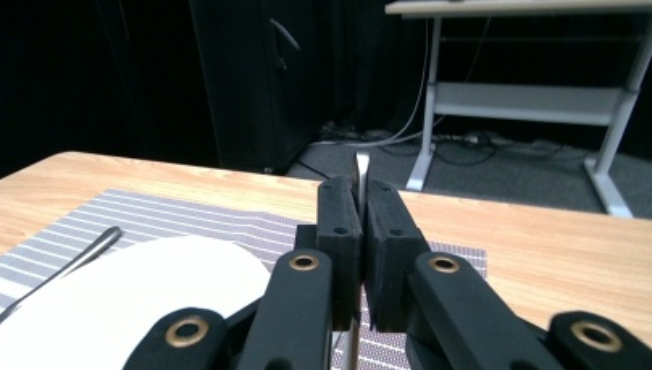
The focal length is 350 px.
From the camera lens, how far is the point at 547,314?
24.5 centimetres

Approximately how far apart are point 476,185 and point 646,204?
1.991ft

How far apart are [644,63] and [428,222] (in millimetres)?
1457

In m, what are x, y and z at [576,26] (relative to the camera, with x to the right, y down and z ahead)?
(1.011, -0.638, 1.406)

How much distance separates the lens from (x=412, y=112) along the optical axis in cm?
185.4

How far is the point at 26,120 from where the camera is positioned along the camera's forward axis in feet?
3.628

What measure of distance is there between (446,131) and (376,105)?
405mm

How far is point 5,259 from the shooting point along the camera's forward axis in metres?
0.341

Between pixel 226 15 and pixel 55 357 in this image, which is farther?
pixel 226 15

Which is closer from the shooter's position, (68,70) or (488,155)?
(68,70)

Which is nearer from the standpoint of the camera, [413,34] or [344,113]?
[413,34]

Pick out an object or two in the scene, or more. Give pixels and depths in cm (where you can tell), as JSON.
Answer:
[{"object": "plate", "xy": [120, 306], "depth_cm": 27.2}, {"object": "cutlery handle", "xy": [76, 262]}]

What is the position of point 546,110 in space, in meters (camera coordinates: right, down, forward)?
(0.913, -0.308, 1.448)

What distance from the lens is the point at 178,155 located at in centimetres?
155.4

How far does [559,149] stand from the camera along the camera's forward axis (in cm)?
171.7

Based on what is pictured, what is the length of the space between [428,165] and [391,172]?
0.173 meters

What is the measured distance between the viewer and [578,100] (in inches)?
55.45

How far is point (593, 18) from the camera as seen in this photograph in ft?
4.514
